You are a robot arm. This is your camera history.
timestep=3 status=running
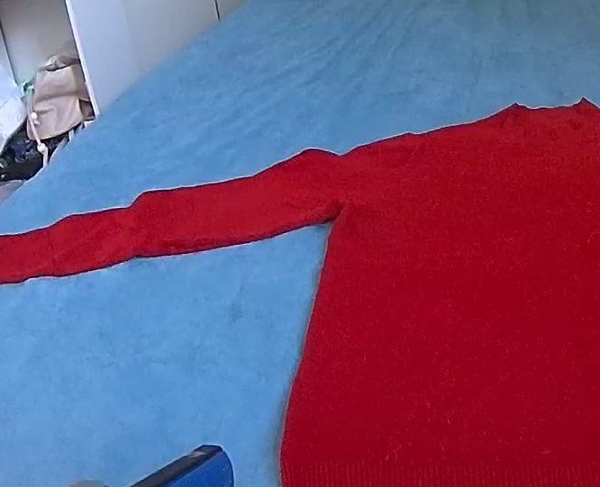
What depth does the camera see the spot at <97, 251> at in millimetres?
684 mm.

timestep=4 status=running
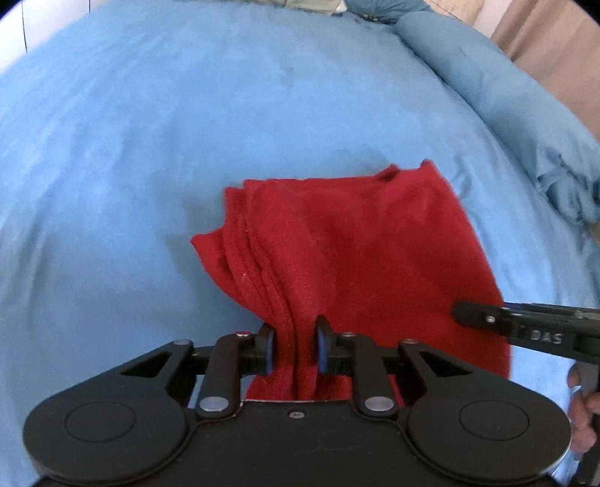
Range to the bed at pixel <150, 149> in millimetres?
219 mm.

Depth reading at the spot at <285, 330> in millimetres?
136 mm.

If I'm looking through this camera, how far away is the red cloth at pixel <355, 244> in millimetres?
191 mm.

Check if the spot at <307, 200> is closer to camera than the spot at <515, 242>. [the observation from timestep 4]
Yes.

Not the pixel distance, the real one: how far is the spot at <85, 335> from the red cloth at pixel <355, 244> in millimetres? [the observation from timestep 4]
194 mm.

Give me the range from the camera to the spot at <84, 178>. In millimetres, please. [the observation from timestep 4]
186 mm.

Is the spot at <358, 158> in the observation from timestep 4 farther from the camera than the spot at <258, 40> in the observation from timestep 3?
No.

